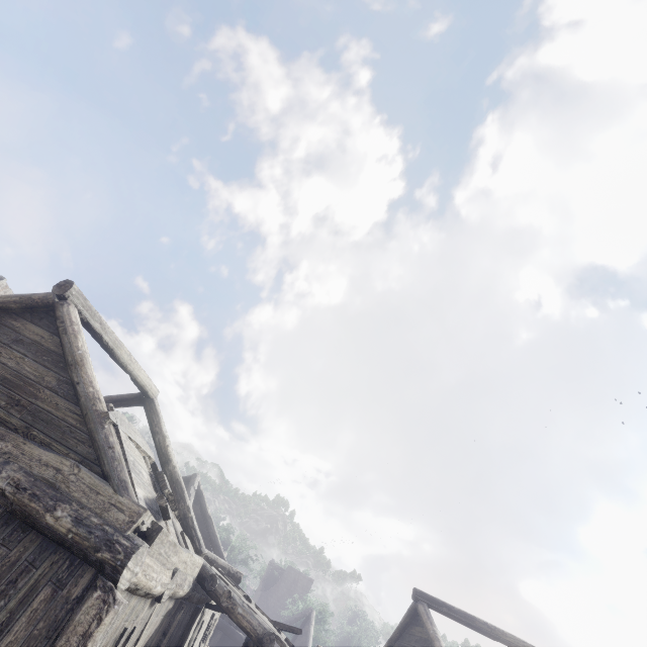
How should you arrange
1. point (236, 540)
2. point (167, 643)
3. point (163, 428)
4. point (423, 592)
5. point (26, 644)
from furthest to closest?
point (236, 540) > point (423, 592) > point (163, 428) > point (167, 643) > point (26, 644)

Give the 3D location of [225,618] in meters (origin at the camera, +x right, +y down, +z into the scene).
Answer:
(-6.72, 20.30, 22.28)

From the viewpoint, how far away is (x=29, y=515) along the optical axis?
15.1ft

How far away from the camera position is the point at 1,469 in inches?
193

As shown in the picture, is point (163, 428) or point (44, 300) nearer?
point (44, 300)

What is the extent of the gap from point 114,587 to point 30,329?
537cm

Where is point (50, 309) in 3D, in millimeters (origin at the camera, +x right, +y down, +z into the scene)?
(-5940, -296, 7027)

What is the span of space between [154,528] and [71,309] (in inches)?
190

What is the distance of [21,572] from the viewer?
13.8 ft

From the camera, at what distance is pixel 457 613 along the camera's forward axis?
1259cm

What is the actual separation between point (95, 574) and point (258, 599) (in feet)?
166

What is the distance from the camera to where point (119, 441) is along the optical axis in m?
5.72

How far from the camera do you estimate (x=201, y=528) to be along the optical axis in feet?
53.9

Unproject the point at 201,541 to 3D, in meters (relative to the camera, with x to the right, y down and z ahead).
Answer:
(-3.23, 5.78, 8.58)

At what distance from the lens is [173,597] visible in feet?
23.2

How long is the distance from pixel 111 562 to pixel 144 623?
114 inches

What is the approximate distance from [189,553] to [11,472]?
4056 millimetres

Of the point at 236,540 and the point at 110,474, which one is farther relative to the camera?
the point at 236,540

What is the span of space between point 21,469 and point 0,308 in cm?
385

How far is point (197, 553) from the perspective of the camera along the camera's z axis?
27.2ft

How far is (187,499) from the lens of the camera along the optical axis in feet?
30.0

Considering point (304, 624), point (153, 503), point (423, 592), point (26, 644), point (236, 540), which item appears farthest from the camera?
point (236, 540)

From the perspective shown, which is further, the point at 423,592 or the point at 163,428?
the point at 423,592
